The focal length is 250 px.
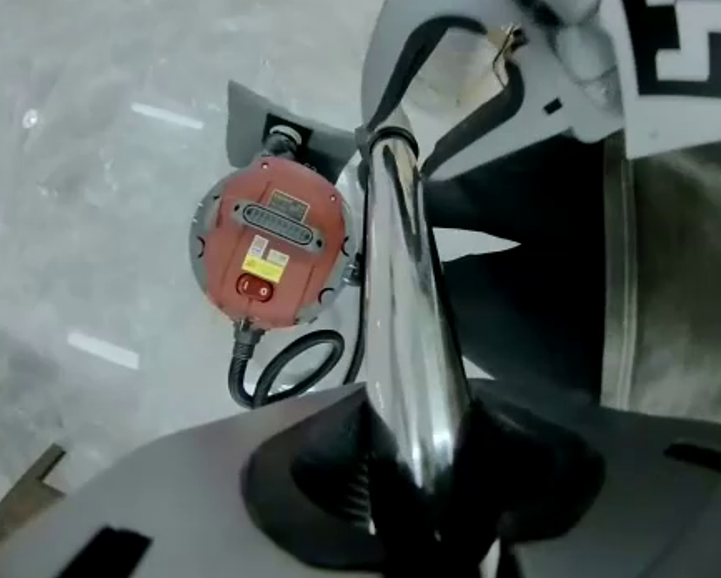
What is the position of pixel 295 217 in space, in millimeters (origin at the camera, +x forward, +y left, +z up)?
(388, 104, 110)

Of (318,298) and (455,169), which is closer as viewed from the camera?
(455,169)

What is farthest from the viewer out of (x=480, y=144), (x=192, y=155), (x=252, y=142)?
(x=192, y=155)

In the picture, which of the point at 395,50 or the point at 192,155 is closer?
the point at 395,50

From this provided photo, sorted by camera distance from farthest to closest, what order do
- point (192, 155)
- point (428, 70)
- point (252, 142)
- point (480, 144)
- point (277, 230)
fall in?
point (428, 70), point (192, 155), point (252, 142), point (277, 230), point (480, 144)

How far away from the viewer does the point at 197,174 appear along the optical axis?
0.69 m

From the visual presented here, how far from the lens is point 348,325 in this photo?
88.0cm

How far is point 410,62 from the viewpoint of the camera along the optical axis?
10.3 cm

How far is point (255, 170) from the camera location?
1.192ft

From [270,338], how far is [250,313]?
426mm

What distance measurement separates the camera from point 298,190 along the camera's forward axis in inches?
15.07

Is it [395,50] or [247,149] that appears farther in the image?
[247,149]

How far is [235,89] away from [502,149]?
0.47 metres

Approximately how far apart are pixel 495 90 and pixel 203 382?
185.6 cm

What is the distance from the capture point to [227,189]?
37.1cm

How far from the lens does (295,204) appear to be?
1.263 feet

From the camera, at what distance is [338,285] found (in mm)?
515

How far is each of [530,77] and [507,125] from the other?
0.095 ft

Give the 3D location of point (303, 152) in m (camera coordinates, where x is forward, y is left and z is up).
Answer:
(0.474, 0.124, 0.273)

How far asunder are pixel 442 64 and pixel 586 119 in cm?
132.3

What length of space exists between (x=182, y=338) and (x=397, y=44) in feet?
2.91

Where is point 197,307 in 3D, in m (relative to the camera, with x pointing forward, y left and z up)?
(0.729, 0.494, -0.063)

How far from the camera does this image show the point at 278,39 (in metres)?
0.68
